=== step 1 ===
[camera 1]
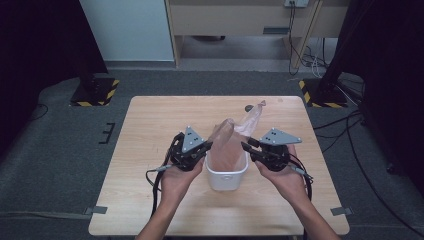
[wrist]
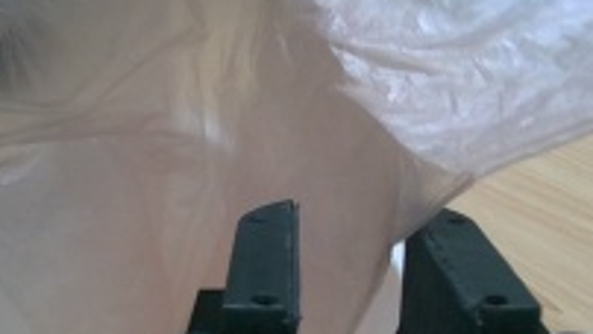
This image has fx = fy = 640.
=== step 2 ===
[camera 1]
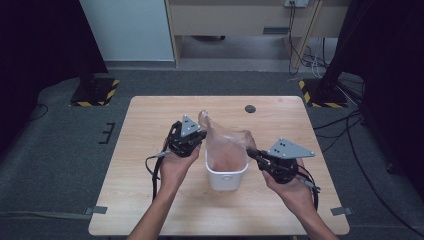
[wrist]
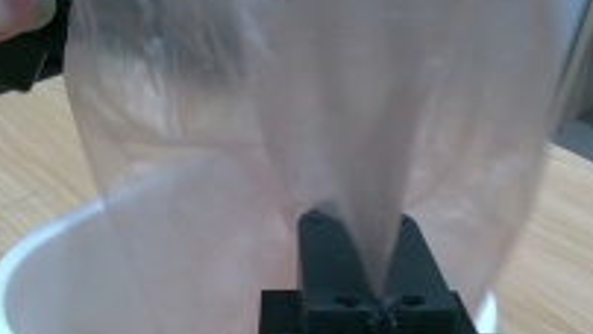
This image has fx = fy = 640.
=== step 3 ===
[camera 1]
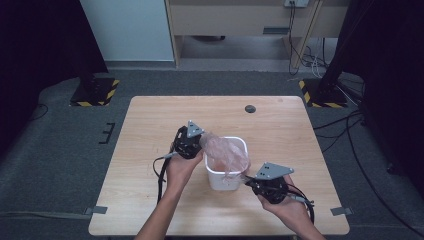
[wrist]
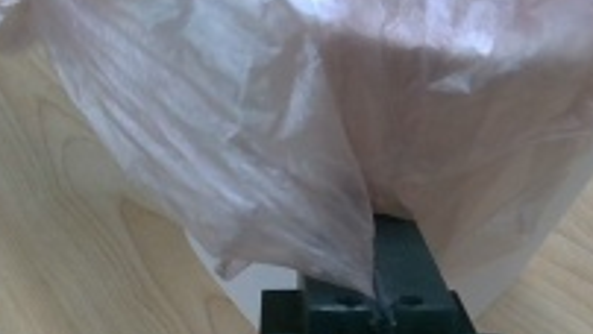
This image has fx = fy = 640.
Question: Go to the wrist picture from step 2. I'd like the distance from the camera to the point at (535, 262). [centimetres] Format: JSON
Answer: {"value_cm": 43.4}

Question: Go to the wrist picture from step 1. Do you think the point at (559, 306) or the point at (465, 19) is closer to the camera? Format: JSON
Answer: {"value": "point at (465, 19)"}

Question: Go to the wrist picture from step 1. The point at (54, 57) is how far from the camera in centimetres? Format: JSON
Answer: {"value_cm": 12.9}

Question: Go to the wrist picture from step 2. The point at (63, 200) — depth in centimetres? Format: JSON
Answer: {"value_cm": 45.3}

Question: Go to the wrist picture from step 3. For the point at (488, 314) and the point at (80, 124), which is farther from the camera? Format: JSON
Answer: {"value": "point at (80, 124)"}

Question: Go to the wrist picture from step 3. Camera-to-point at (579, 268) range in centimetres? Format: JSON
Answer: {"value_cm": 24.3}

